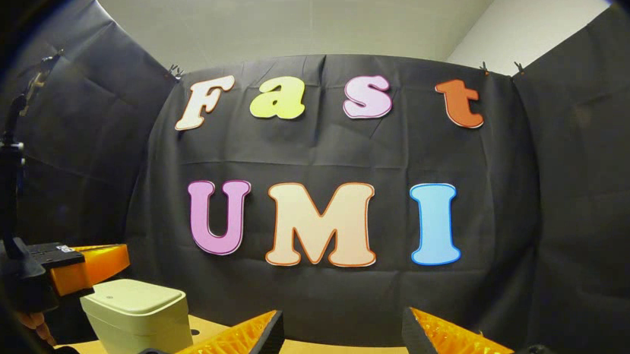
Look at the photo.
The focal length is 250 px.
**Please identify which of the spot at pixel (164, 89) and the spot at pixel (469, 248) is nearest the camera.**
spot at pixel (469, 248)

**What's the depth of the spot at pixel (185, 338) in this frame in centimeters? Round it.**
36

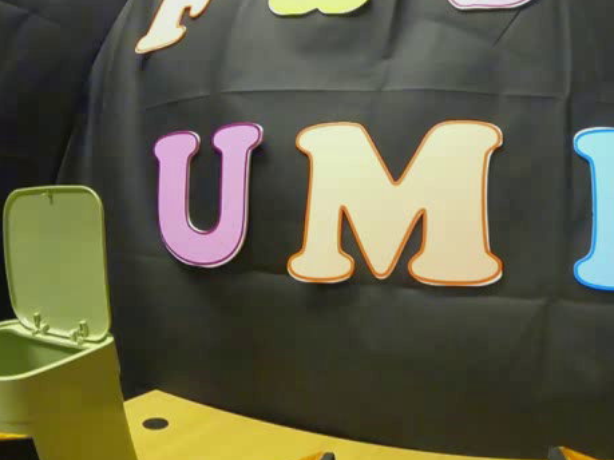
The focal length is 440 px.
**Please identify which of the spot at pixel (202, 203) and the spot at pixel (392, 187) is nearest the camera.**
spot at pixel (392, 187)

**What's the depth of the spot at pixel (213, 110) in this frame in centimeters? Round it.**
87

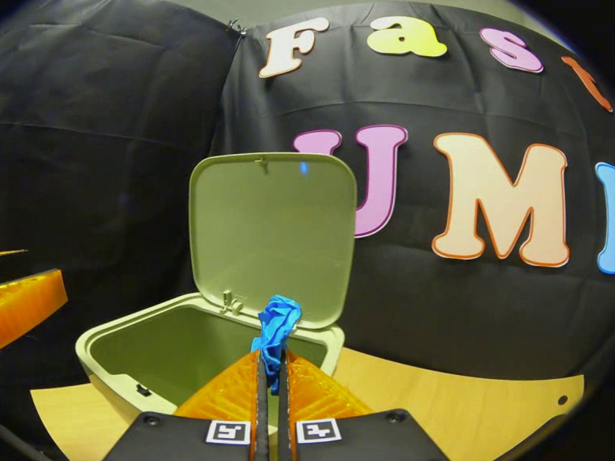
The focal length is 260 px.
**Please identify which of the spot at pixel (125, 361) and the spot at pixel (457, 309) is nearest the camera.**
spot at pixel (125, 361)

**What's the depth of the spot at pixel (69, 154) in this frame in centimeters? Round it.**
42

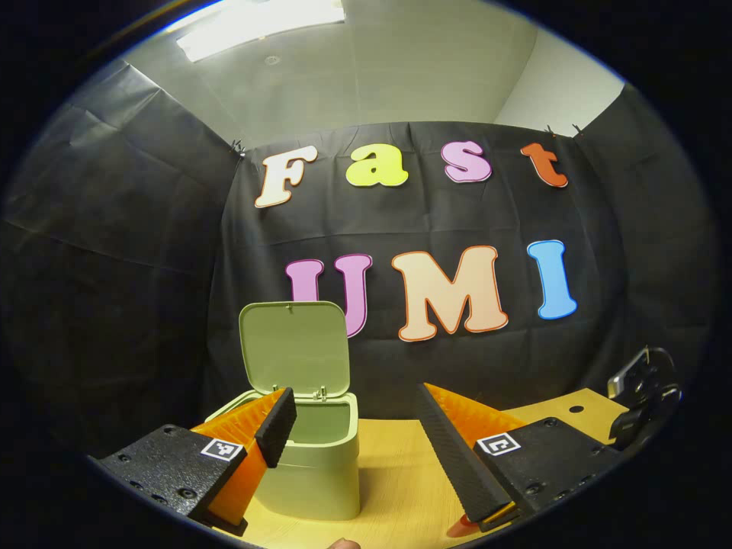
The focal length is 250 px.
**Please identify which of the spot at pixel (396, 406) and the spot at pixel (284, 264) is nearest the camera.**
spot at pixel (396, 406)

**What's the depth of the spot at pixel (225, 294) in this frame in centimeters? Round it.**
83

